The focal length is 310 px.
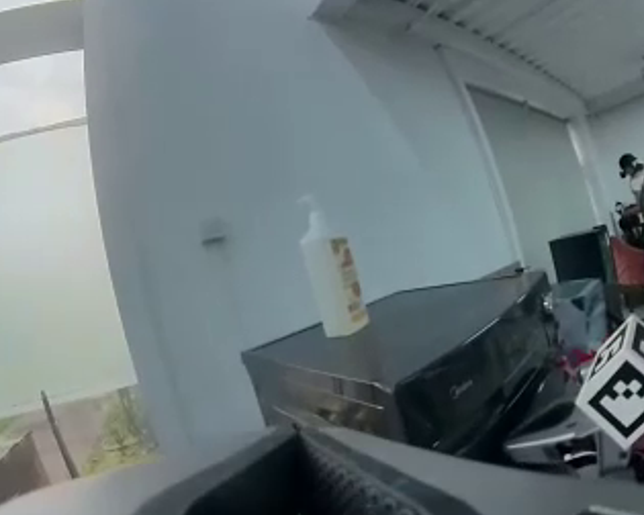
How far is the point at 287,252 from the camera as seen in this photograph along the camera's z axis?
1.232 m

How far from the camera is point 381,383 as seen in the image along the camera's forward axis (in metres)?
0.344

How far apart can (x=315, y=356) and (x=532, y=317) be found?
0.422 metres

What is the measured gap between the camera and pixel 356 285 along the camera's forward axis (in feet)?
2.211

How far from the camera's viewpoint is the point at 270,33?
1.400m

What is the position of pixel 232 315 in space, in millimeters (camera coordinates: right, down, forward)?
(-327, 213, 1078)

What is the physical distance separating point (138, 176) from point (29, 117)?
0.859m

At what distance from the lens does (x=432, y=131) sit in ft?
6.175

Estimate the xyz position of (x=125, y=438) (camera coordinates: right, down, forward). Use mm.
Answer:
(-834, 781, 1046)

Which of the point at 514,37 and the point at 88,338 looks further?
the point at 514,37

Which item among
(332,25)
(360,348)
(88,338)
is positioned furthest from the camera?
(332,25)

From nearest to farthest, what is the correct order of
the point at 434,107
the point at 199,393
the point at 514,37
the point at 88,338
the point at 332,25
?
the point at 199,393 → the point at 88,338 → the point at 332,25 → the point at 434,107 → the point at 514,37

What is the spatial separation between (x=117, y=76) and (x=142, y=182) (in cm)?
49.9

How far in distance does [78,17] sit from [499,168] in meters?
3.259

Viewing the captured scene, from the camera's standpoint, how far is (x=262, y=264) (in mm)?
1174

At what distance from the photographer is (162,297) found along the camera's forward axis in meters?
0.966

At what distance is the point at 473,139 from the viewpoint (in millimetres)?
2149

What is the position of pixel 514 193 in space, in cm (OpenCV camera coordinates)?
(175.9, -59.6, 259.0)

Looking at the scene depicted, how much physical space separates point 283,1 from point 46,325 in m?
2.074

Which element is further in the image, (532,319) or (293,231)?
(293,231)

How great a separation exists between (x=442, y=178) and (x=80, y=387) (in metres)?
2.192

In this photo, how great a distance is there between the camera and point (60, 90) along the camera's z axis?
1.154 m

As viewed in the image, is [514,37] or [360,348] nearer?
[360,348]
